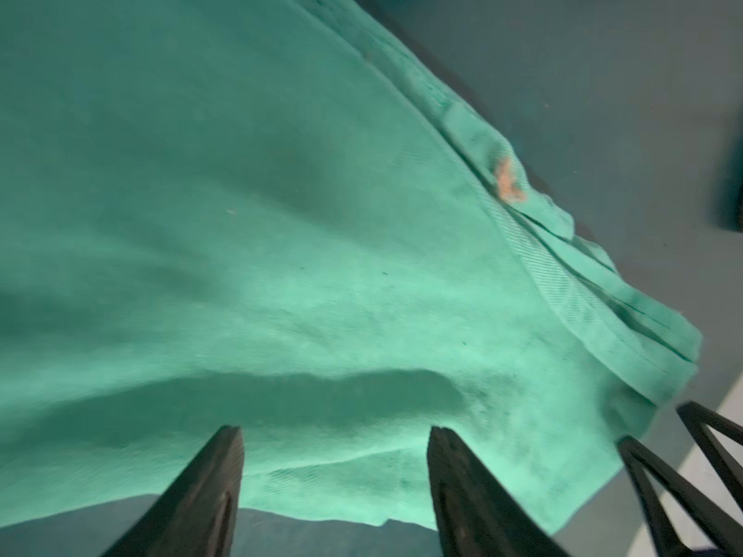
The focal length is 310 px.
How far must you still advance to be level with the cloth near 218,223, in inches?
2.4
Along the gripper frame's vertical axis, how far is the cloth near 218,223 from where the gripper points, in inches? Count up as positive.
1.8
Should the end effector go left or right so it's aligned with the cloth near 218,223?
left
